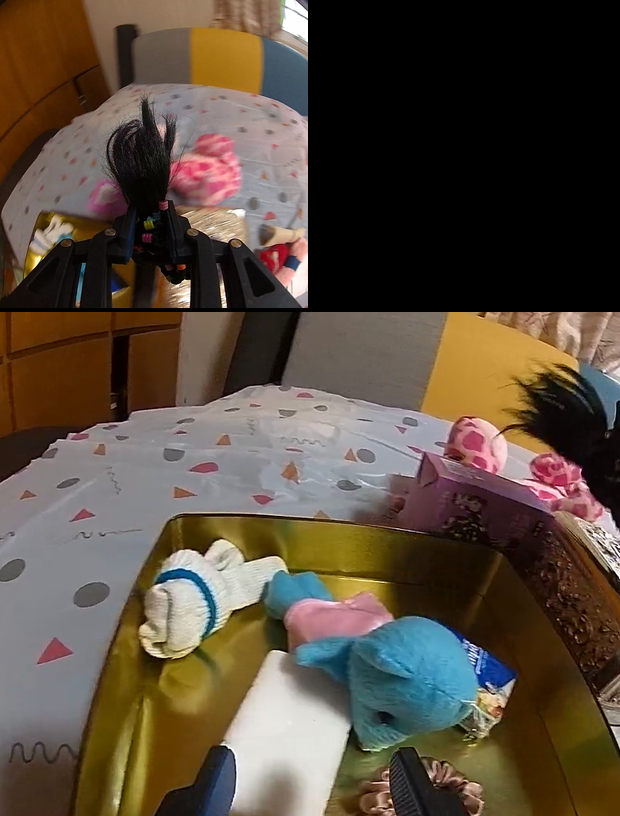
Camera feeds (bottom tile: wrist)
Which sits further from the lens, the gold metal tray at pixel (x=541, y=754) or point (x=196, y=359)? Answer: That's point (x=196, y=359).
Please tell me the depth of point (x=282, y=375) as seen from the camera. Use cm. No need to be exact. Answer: Roughly 109cm.
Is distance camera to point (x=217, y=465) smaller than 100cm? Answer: Yes
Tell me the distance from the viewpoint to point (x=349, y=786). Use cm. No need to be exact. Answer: I'd say 18cm.
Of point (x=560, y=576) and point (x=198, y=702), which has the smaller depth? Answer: Pretty sure it's point (x=198, y=702).
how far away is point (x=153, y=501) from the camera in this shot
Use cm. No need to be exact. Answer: Looks like 40cm.
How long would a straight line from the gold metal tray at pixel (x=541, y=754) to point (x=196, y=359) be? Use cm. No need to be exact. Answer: My estimate is 153cm.
